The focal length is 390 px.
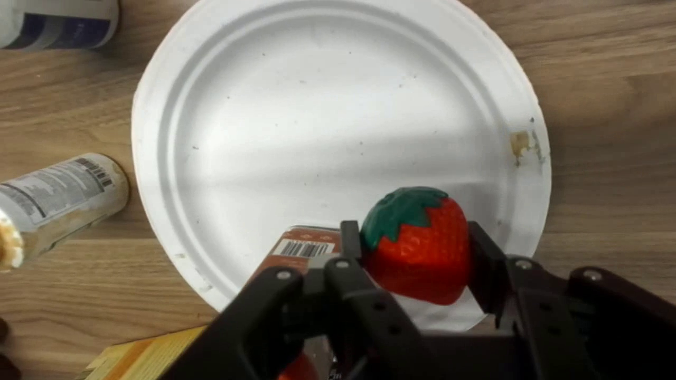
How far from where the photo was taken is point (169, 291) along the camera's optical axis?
0.904 feet

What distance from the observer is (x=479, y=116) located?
0.589 ft

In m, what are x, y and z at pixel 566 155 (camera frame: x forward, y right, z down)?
(0.188, 0.110, -0.018)

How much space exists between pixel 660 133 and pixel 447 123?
0.309ft

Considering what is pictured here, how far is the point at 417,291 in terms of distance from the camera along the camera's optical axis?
14.7cm

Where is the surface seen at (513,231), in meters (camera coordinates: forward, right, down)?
(0.188, 0.084, 0.019)

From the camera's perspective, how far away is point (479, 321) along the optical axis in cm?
20.9

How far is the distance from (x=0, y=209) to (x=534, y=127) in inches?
9.57

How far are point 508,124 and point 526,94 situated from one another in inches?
0.55

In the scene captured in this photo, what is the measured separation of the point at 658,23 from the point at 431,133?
102 mm

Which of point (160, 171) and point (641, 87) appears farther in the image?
point (160, 171)

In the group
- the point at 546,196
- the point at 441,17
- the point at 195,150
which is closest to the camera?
the point at 441,17

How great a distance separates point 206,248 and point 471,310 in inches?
6.28

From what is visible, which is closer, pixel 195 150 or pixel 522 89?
pixel 522 89

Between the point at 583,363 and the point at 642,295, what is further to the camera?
the point at 642,295

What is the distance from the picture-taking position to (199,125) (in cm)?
21.9

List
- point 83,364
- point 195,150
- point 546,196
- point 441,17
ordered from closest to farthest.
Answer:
1. point 441,17
2. point 546,196
3. point 195,150
4. point 83,364

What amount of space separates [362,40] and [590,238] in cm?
15.3

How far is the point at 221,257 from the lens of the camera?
243 mm

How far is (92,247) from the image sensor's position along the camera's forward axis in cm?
27.7

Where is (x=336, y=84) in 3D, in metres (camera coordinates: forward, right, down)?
(0.197, -0.002, -0.055)

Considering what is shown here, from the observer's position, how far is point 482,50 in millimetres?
160

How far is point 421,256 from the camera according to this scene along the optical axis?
142 millimetres
